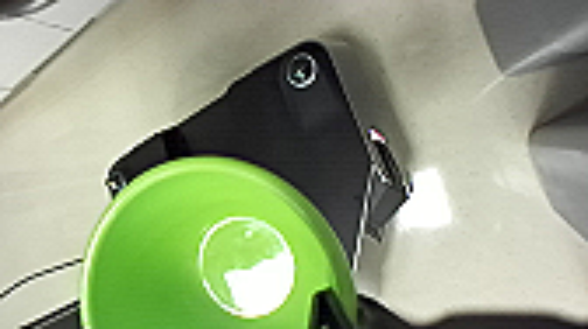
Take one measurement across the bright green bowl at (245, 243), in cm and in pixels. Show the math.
True size ≈ 12.2 cm
Opposite edges: (92, 243), (337, 243)
Size in the image = 337 - 92 = 245 px
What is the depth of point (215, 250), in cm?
18.3
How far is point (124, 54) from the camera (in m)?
1.096
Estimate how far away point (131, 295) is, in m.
0.159
